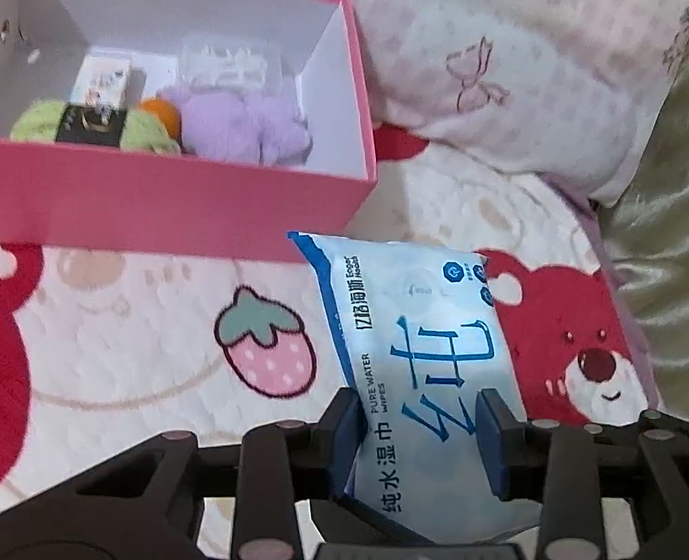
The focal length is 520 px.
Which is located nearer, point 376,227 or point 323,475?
point 323,475

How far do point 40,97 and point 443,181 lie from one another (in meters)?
0.373

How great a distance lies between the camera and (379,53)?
0.440m

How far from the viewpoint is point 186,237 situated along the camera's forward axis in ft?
1.102

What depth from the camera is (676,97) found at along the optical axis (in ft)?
2.321

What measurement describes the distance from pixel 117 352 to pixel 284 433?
24.9cm

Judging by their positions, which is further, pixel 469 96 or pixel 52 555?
pixel 469 96

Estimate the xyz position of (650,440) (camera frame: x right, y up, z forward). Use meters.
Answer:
(0.057, -0.031, 0.084)

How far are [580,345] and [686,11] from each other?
38.0 centimetres

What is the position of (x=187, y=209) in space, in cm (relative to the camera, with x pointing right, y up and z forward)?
(-9.6, 4.2, 30.7)

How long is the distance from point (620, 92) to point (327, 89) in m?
0.320

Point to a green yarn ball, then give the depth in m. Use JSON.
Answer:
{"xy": [89, 126], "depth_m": 0.284}

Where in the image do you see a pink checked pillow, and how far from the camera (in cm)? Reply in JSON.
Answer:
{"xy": [515, 24], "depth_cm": 43.3}

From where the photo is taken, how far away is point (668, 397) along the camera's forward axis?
27.08 inches

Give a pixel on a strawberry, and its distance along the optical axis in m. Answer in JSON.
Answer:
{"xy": [267, 349], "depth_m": 0.349}

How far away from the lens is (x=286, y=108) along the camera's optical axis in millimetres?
414

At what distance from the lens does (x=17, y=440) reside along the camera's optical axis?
10.09 inches

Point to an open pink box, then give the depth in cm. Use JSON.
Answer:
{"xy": [151, 199], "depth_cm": 29.0}

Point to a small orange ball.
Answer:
[162,112]

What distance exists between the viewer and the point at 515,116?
47.5 cm

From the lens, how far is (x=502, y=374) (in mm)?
164
